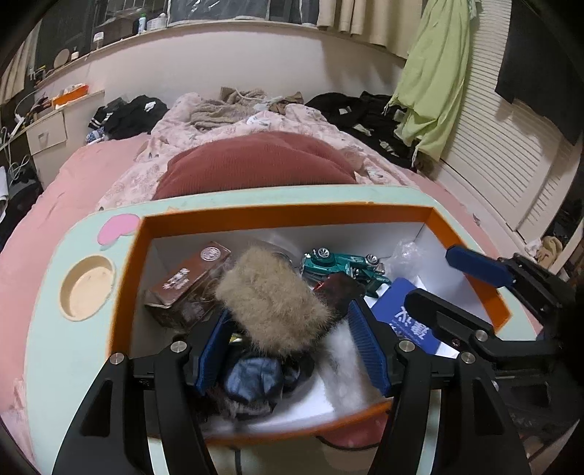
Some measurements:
(1) How far does pixel (137, 100) lie from the point of view of this shot?
Solution: 31.1 inches
(2) I'd like the distance from the camera to pixel (121, 158).
Solution: 25.5 inches
(3) How far is pixel (268, 100) from where the picture was taken?
Solution: 38.3 inches
(4) How far into the scene is pixel (169, 251), counting from the camera?
Solution: 6.4 inches
(5) How far is pixel (285, 78) from where the picture was taken?
Solution: 38.2 inches
(6) What's the spatial distance between pixel (285, 78) and pixel (121, 158)?
Solution: 36.0 inches
(7) From where the camera sits, does pixel (217, 163) lie nearer than pixel (444, 111)?
Solution: Yes
(8) Can you estimate how far pixel (268, 100) is from pixel (444, 111)?
Solution: 33.7 inches
